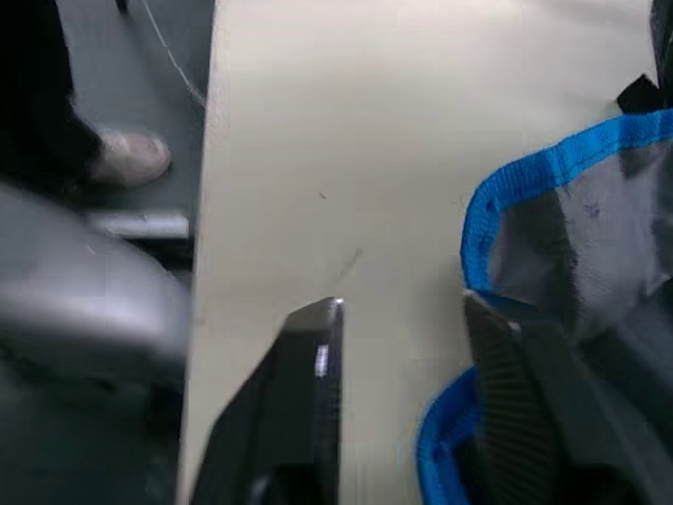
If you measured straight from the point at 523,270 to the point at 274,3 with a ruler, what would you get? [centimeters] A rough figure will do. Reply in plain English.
My estimate is 15 cm.
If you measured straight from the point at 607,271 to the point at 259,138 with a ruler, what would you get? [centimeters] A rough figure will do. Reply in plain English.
My estimate is 11 cm.
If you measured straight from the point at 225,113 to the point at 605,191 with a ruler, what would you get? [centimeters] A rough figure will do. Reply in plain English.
My estimate is 12 cm.
